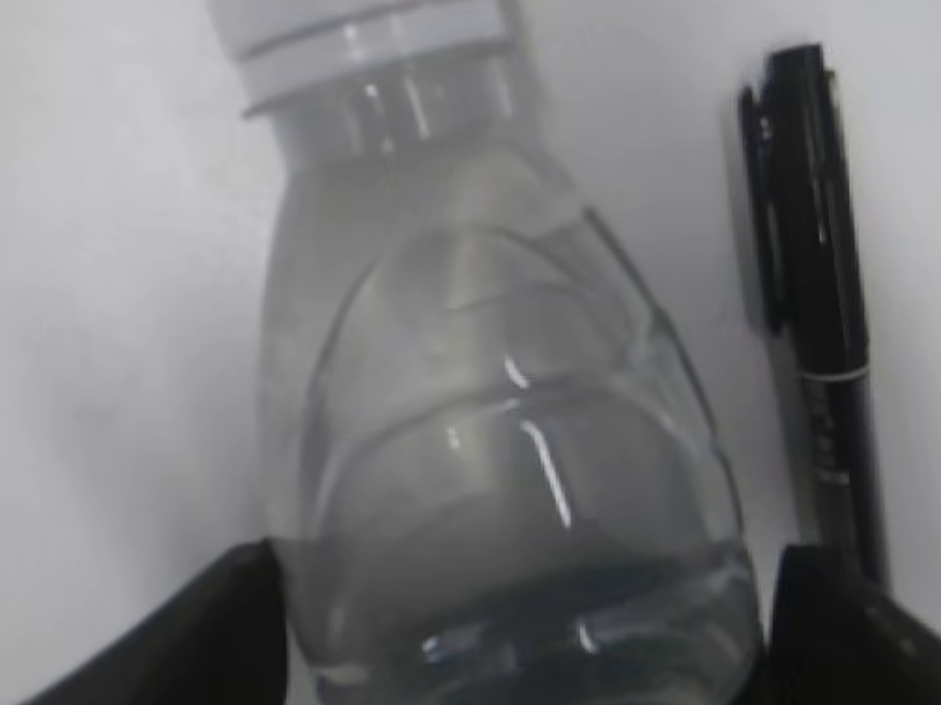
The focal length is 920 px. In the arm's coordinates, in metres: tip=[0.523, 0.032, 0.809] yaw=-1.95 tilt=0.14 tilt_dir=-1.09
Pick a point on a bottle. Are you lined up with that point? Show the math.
Bottle: at (506, 569)
Spot straight below the gripper: (526, 638)
Error right in the picture ≈ -0.004 m
Error up in the picture ≈ 0.016 m
Picture right, in the arm's axes = (cos(yaw), sin(yaw)) = (cos(-1.95), sin(-1.95)) = (-0.370, -0.929)
Picture up, in the arm's axes = (-sin(yaw), cos(yaw)) = (0.929, -0.370)
Move = error right × picture right + error up × picture up = -0.004 × (-0.370, -0.929) + 0.016 × (0.929, -0.370) = (0.016, -0.002) m
Target = tip + move = (0.523, 0.032) + (0.016, -0.002) = (0.539, 0.030) m
Distance to move = √(0.016² + (-0.002)²) = 0.016 m
Lined up (within 0.02 m)? 0.016 < 0.02, so yes
